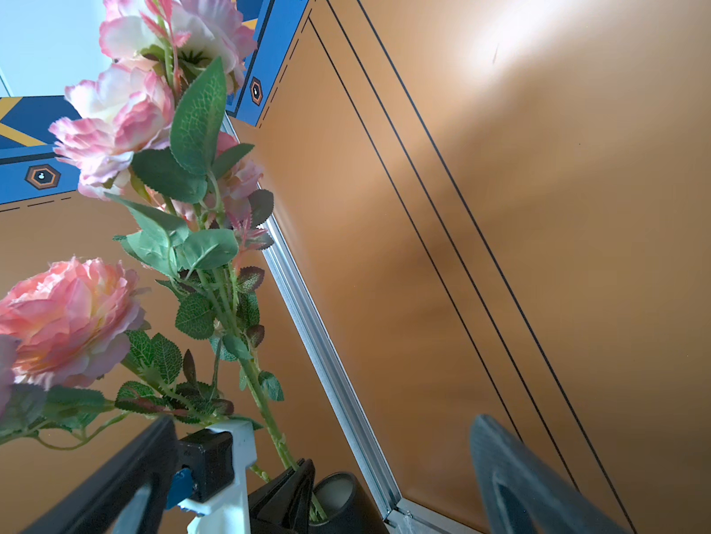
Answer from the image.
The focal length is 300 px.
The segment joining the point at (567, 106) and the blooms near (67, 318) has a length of 37.3 cm.
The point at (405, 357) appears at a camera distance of 49.9 cm.
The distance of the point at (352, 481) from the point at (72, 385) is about 29.2 cm.
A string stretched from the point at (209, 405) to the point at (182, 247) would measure 11.3 cm.
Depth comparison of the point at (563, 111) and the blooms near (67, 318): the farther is the point at (563, 111).
